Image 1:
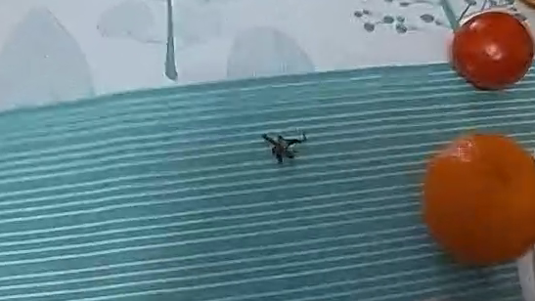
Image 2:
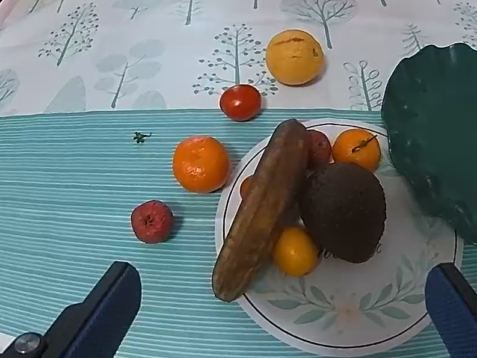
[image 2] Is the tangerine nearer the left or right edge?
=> right
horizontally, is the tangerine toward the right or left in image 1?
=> right
